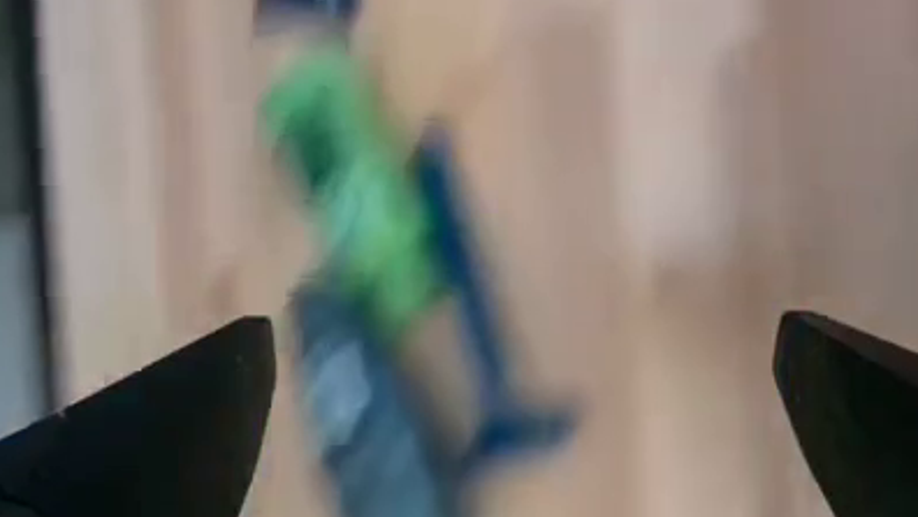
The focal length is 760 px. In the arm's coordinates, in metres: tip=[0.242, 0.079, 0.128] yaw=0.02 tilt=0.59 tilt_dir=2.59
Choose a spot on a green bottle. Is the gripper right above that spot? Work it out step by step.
Green bottle: pixel (348, 198)
Going straight down, the gripper lands at: (729, 267)
Error right in the picture ≈ -0.121 m
Error up in the picture ≈ 0.020 m
Picture right, in the arm's axes = (cos(yaw), sin(yaw)) = (cos(0.02), sin(0.02)) = (1.000, 0.020)
Picture up, in the arm's axes = (-sin(yaw), cos(yaw)) = (-0.020, 1.000)
Move = error right · picture right + error up · picture up = -0.121 · (1.000, 0.020) + 0.020 · (-0.020, 1.000) = (-0.121, 0.018) m
Target = tip + move = (0.242, 0.079) + (-0.121, 0.018) = (0.121, 0.097) m
Length of the move = √((-0.121)² + 0.018²) = 0.122 m
Lined up (within 0.02 m)? 0.122 ≥ 0.02, so no
